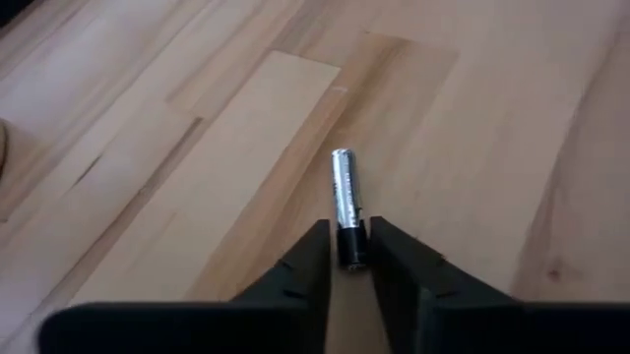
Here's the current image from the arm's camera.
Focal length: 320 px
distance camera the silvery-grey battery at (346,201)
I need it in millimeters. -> about 116 millimeters
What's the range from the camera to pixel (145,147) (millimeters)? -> about 159 millimeters
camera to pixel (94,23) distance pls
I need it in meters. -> about 0.22 meters
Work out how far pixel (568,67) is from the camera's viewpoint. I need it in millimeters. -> about 124 millimeters
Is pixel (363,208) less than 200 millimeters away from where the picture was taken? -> yes
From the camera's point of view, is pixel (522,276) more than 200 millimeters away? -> no
